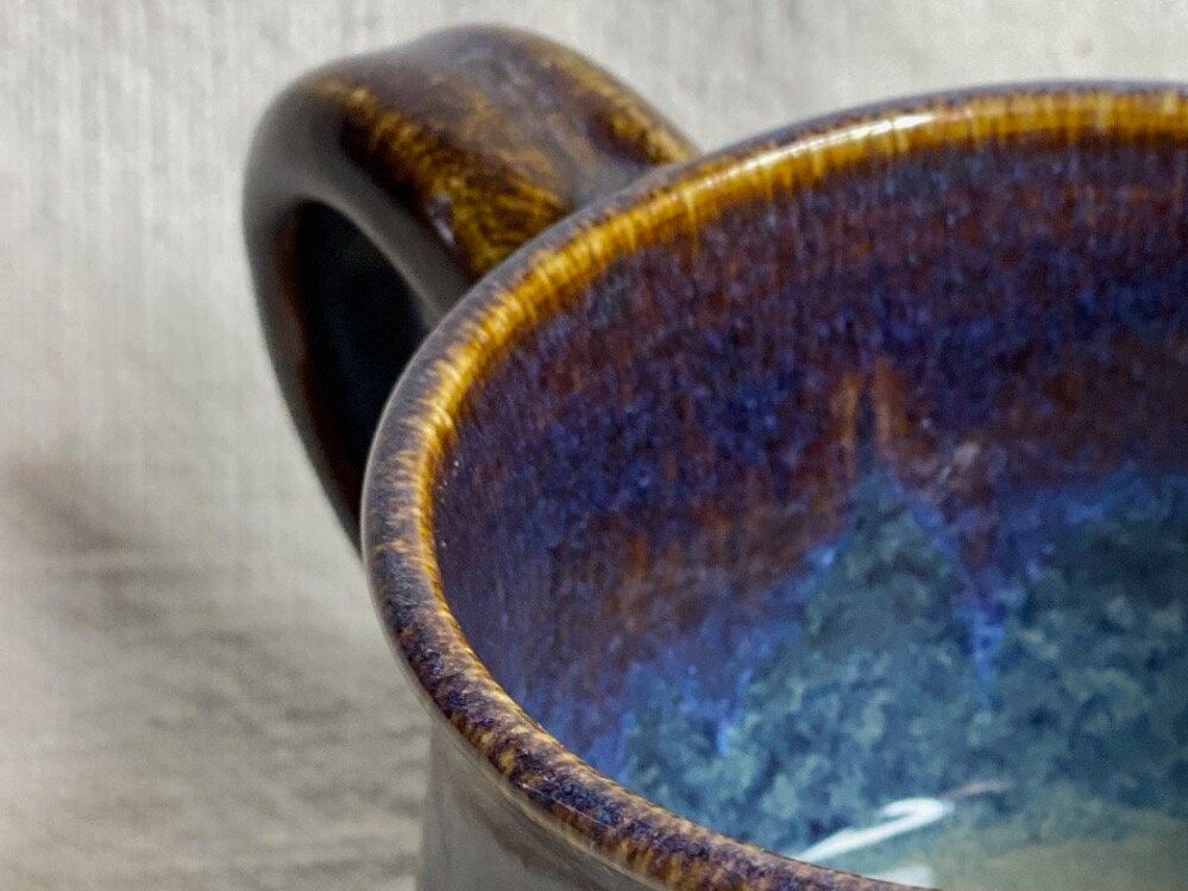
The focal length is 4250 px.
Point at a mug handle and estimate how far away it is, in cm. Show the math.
Position in the image: (416, 207)
Edges: (275, 374), (563, 51)
Span in the image = √((563 - 275)² + (374 - 51)²) = 433 px
True span ≈ 3.1 cm
Depth = focal length · true span / span in the image = 4250 · 3.1 / 433 = 30.4 cm
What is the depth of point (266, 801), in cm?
37.5
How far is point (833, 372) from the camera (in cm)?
32.2
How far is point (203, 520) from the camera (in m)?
0.405
